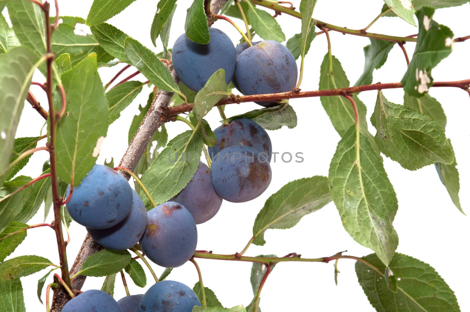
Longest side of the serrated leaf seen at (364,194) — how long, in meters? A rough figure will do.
0.06
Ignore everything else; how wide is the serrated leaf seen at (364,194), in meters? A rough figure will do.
0.03
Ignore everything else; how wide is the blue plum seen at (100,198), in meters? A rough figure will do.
0.03
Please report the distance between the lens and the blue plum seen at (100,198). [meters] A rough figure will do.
0.29
